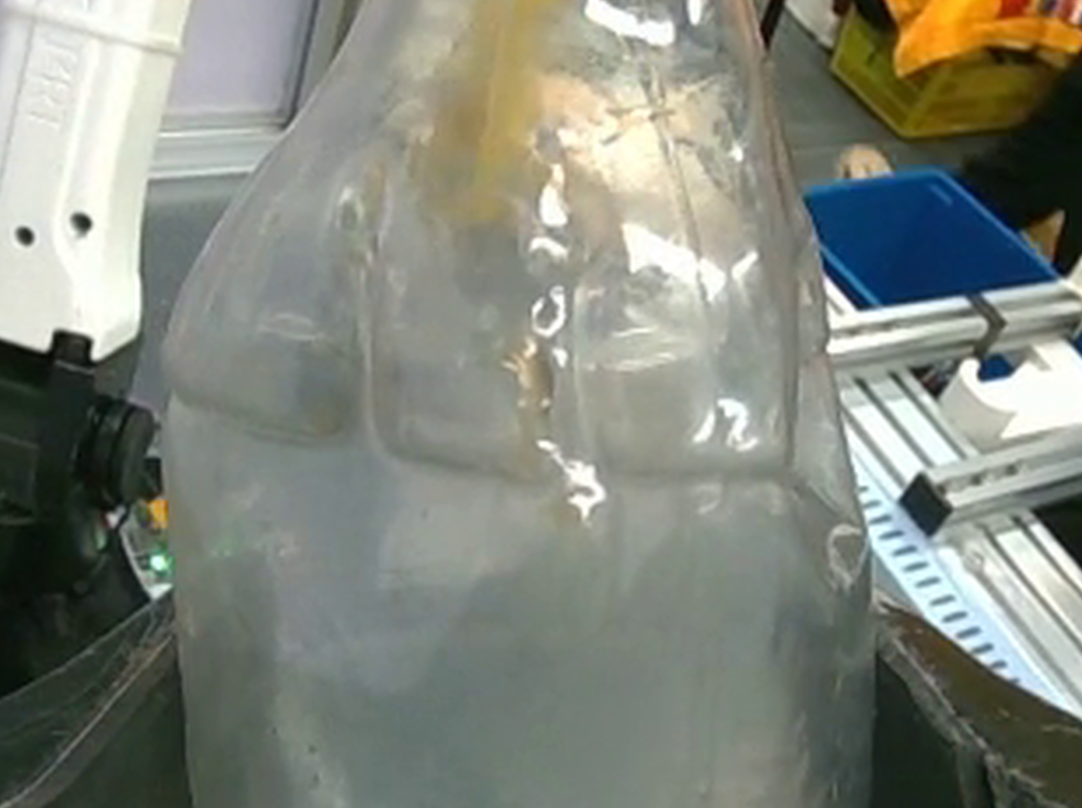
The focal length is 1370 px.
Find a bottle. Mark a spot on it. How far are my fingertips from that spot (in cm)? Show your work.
Where the fingertips would meet: pixel (530, 595), depth ~ 14.9 cm
Bottle: pixel (516, 522), depth ~ 8.8 cm
Forward = object depth - fingertip depth = 8.8 - 14.9 = -6.1 cm
Right of the fingertips ~ -0.1 cm
Down from the fingertips ~ -1.2 cm
Distance = sqrt(forward**2 + right**2 + down**2) = sqrt((-6.1)**2 + (-0.1)**2 + (-1.2)**2) = 6.2 cm
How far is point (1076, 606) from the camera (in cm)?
77.1
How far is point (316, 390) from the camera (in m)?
0.091
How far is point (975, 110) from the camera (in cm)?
292.4
